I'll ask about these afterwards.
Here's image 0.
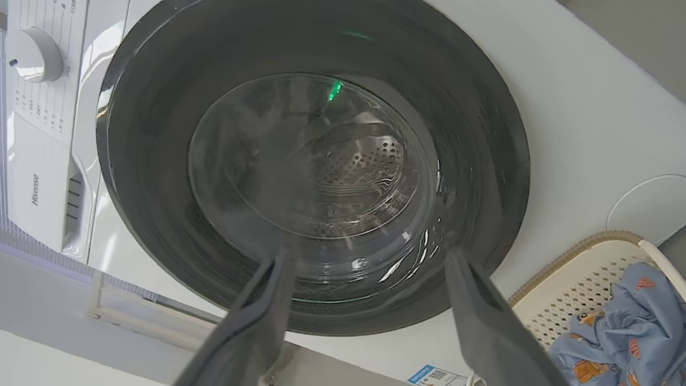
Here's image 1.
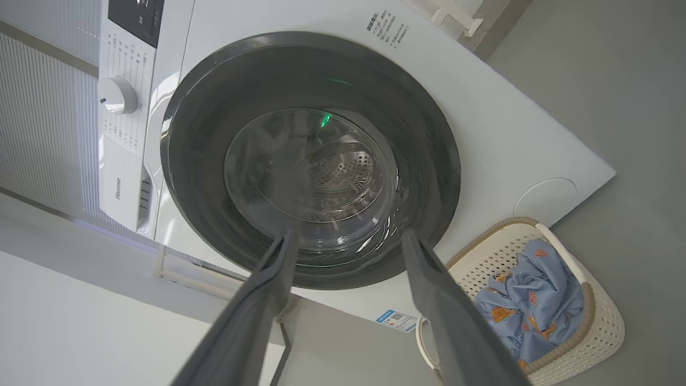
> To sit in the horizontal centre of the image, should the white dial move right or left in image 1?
Right.
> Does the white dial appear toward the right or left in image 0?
Left.
